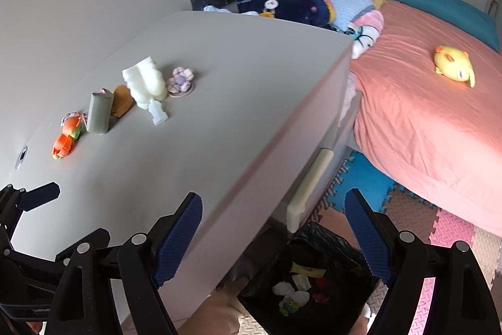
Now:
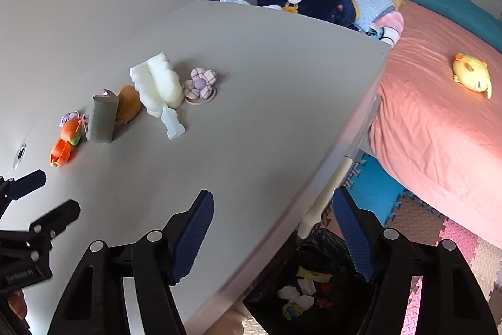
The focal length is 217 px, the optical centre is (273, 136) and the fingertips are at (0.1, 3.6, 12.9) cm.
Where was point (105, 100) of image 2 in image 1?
[102, 95]
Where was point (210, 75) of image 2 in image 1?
[189, 72]
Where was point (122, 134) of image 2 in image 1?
[116, 125]
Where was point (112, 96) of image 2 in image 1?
[108, 93]
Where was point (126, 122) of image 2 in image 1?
[119, 116]
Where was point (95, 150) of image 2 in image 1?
[93, 140]
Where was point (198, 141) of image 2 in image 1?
[178, 126]
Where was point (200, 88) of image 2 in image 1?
[180, 83]
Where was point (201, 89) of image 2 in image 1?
[181, 84]
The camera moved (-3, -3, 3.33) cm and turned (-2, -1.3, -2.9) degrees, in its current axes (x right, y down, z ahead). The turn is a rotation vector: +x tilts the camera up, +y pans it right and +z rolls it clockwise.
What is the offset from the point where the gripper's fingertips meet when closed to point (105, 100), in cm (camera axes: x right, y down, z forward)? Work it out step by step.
Same point in image 1: (102, 95)
Lens distortion: too large to triangulate
Depth by eye ≈ 16.8 cm
Right of the camera ≈ -17.0 cm
Down from the camera ≈ -3.7 cm
From the fingertips = (right, down, depth) − fingertips = (-17.0, -3.7, 16.8) − (0.1, 3.6, 12.9) = (-17.1, -7.3, 3.9) cm
Is that point where the fingertips would close? no
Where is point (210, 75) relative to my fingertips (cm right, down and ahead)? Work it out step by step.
Same point in image 1: (189, 72)
Lens distortion: too large to triangulate
Depth by eye ≈ 21.9 cm
Right of the camera ≈ -6.7 cm
Down from the camera ≈ -6.6 cm
From the fingertips = (right, down, depth) − fingertips = (-6.7, -6.6, 21.9) − (0.1, 3.6, 12.9) = (-6.8, -10.2, 9.0) cm
Is that point where the fingertips would close? no
